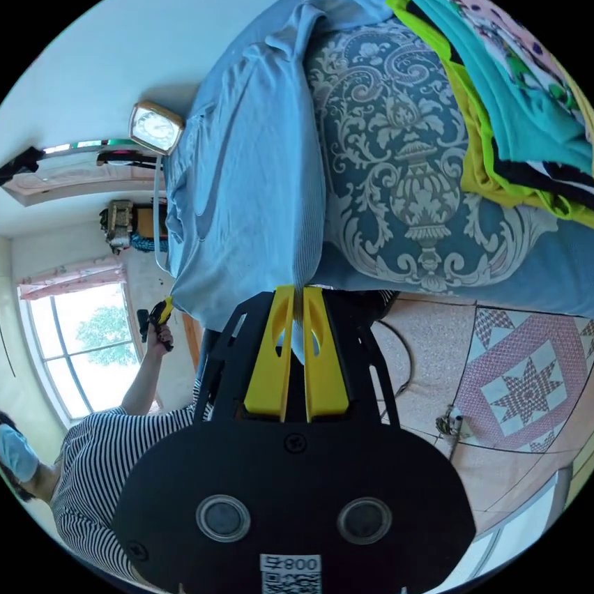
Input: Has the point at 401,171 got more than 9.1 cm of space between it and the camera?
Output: Yes.
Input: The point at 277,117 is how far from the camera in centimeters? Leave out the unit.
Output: 32.6
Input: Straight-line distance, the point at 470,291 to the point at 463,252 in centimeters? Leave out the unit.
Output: 5.9
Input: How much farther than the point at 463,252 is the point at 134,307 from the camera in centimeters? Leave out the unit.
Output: 274.2
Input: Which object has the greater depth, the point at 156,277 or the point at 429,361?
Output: point at 156,277
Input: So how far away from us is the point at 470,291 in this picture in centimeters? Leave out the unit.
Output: 18.8
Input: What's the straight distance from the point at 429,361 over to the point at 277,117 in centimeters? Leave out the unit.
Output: 110.2
